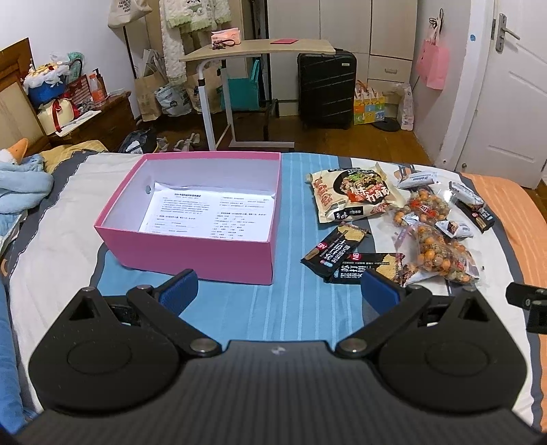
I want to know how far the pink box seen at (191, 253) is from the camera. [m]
0.35
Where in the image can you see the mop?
no mop visible
